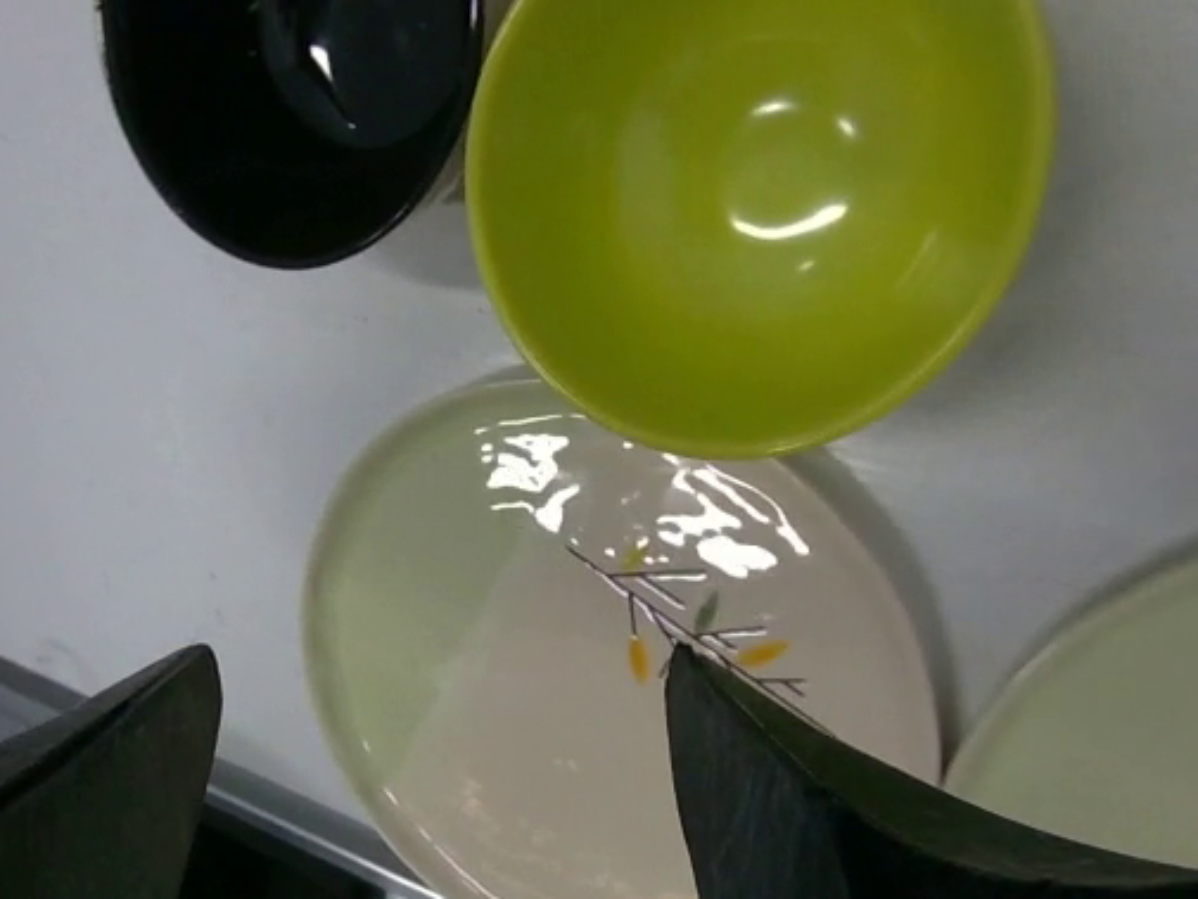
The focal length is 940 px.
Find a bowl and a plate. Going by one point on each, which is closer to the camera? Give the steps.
Bowl: pixel (755, 209), depth ≈ 21.8 cm
Plate: pixel (513, 558), depth ≈ 29.5 cm
Compare the depths: 21.8 < 29.5
Answer: bowl
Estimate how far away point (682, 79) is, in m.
0.21
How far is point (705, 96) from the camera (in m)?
0.21
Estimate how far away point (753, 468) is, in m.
0.25
